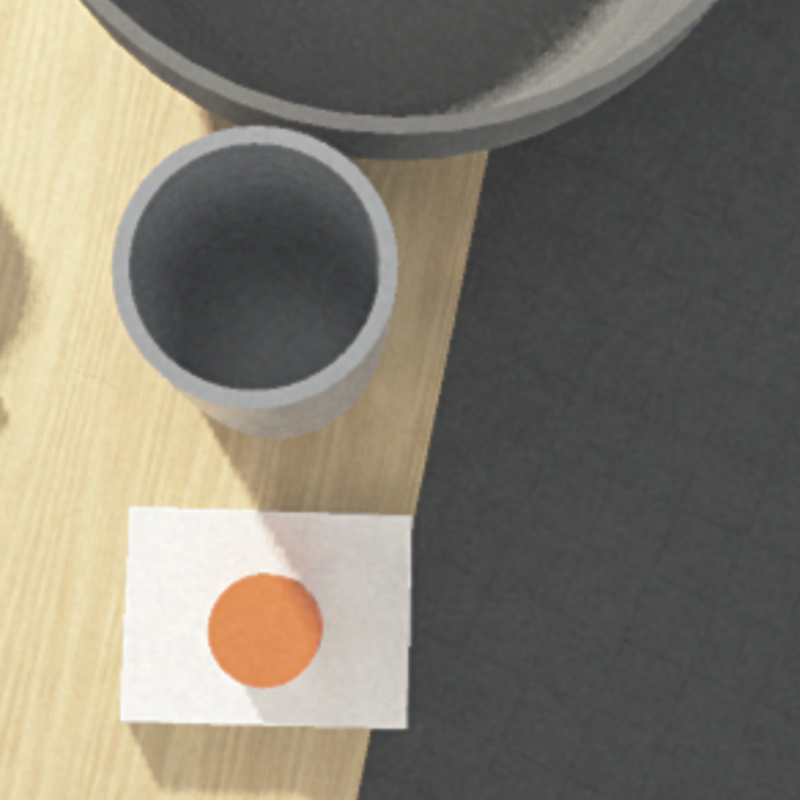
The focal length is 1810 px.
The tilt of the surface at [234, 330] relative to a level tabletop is 0°.
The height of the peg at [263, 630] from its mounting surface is 38 millimeters.
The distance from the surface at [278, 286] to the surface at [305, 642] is 111 millimeters.
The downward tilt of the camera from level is 84°.
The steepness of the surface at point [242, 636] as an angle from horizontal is 0°.
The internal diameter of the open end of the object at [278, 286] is 58 millimeters.
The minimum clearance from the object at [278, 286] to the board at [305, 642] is 21 millimeters.
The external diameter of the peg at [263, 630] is 29 millimeters.
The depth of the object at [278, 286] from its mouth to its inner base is 112 millimeters.
